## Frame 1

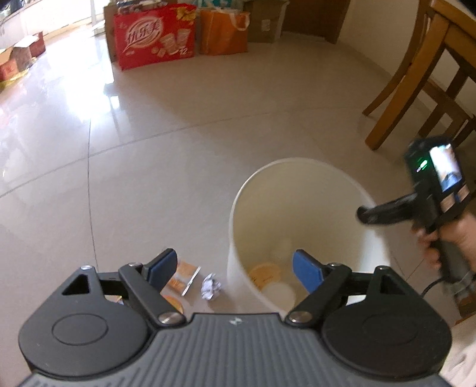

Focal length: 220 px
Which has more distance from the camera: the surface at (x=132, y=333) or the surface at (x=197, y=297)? The surface at (x=197, y=297)
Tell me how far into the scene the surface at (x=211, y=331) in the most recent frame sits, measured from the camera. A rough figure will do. Approximately 55 mm
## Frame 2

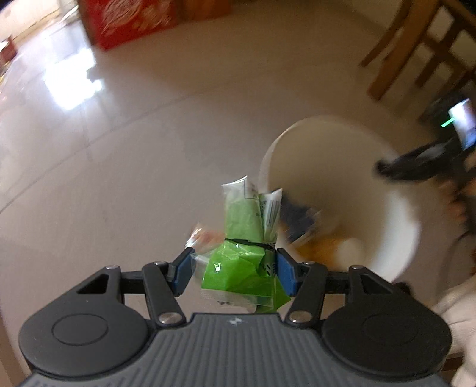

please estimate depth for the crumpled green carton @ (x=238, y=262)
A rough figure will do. Approximately 122 mm
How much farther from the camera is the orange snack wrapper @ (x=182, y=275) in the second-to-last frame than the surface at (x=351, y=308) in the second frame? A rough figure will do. 393 mm
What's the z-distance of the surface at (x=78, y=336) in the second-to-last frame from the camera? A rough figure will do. Approximately 40 mm
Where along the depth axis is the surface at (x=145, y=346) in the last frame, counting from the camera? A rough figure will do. Approximately 46 mm
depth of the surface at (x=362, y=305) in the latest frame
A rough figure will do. Approximately 61 mm
